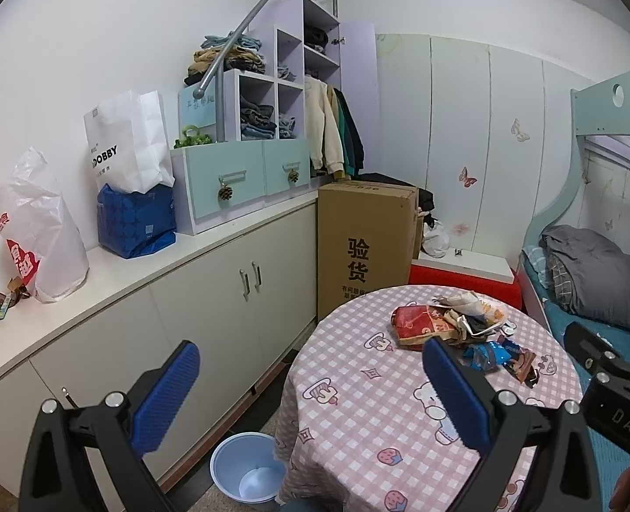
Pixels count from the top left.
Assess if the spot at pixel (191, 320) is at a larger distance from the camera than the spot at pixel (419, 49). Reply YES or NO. NO.
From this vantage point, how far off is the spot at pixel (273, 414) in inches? The spot at pixel (273, 414) sits 40.2 inches from the camera.
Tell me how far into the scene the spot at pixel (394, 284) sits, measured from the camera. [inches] The distance between the lens and the spot at pixel (394, 284) is 49.5 inches.
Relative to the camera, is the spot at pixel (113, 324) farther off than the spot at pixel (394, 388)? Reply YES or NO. YES.
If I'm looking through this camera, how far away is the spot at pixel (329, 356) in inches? The estimated depth of the spot at pixel (329, 356) from the camera is 17.5 inches.
